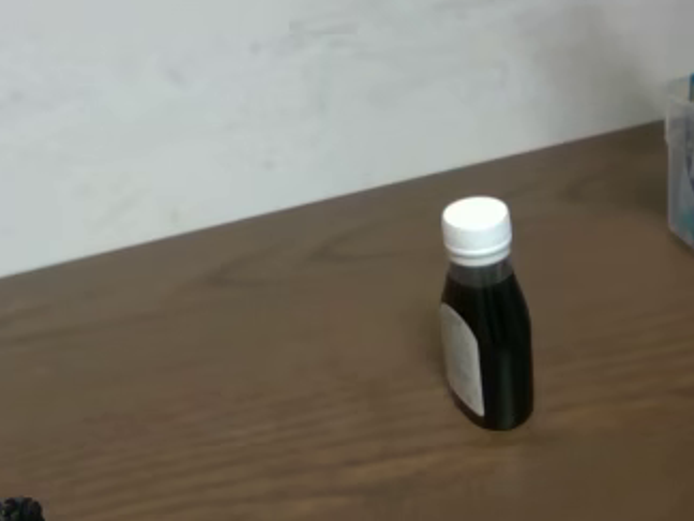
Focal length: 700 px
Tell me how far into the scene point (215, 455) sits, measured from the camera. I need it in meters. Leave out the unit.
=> 0.363
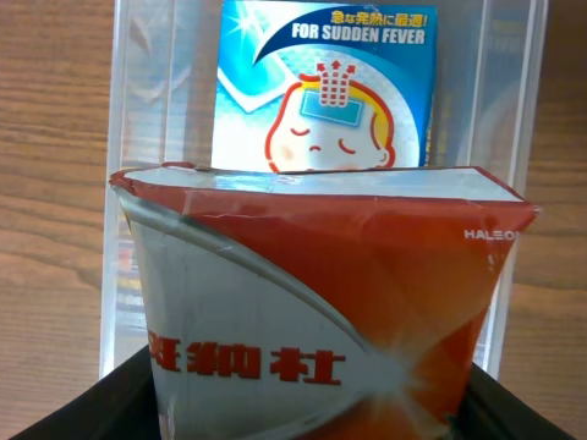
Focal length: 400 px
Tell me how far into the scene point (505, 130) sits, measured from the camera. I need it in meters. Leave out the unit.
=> 0.213
